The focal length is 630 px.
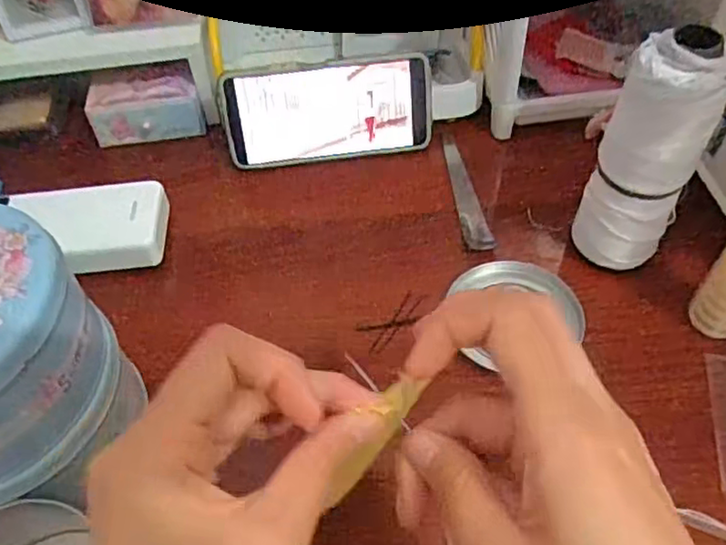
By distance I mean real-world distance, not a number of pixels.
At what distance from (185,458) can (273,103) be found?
37.6cm

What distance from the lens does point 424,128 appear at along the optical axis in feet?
1.727

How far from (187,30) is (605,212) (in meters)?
0.364

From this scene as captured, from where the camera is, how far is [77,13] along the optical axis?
518 mm

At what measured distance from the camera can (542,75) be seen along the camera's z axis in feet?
1.809

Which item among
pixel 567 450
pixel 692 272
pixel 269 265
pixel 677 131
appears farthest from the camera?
pixel 269 265

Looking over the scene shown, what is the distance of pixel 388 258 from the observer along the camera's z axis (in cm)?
52.1

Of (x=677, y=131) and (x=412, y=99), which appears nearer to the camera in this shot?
(x=677, y=131)

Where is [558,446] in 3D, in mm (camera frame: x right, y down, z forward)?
(52, 46, 170)

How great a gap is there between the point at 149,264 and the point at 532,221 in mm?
287

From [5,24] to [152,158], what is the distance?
0.501 feet

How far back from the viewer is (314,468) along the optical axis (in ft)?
0.643

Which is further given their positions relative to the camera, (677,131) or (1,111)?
(1,111)

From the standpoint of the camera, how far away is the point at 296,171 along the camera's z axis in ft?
1.769

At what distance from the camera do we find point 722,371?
1.313ft

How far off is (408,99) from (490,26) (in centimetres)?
8.8

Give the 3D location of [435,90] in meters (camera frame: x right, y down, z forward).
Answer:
(0.062, -0.155, 0.538)

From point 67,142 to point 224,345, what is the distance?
1.444ft

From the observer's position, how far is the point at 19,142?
544 mm

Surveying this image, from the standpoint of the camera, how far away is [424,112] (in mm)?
520

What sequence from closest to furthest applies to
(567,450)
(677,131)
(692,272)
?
(567,450) → (677,131) → (692,272)

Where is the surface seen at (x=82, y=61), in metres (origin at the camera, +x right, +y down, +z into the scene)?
(-0.237, -0.178, 0.528)
